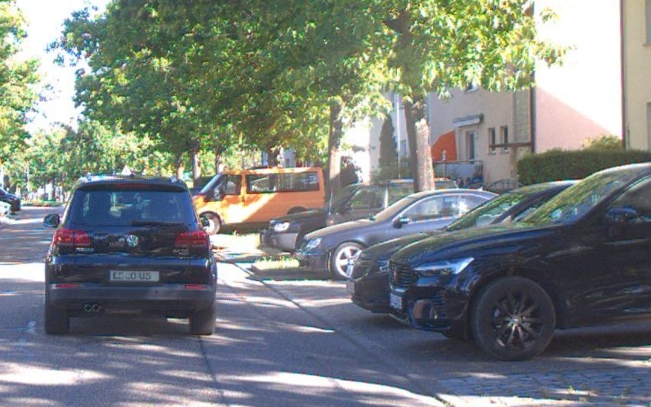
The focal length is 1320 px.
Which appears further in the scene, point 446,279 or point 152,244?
point 152,244

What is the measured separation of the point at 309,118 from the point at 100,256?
33272mm

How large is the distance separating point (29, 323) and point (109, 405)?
595cm

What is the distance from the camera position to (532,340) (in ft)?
39.3

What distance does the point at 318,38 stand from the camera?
24965 mm

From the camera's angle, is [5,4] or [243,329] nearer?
[243,329]

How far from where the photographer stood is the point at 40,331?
1403 cm

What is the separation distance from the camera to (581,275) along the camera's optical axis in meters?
12.1

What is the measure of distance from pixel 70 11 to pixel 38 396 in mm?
38355

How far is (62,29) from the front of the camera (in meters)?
46.2

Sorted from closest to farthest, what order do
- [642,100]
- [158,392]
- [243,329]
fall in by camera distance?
1. [158,392]
2. [243,329]
3. [642,100]

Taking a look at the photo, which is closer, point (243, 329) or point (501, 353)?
point (501, 353)

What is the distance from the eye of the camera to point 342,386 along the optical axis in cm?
1052

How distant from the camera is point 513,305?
1207 centimetres

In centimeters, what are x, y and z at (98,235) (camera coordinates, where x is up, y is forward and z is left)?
(-31, 1306, 227)

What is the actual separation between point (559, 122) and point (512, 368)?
3406cm

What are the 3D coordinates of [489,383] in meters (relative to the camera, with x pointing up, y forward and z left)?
(-1.37, 10.78, -1.30)

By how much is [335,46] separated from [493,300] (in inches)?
539

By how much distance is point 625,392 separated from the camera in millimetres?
10079

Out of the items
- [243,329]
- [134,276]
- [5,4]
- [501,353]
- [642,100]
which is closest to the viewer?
[501,353]

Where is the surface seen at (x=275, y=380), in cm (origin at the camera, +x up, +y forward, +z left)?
(-137, 1073, 41)

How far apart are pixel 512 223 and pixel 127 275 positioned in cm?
375

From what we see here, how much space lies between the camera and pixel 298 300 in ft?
61.3
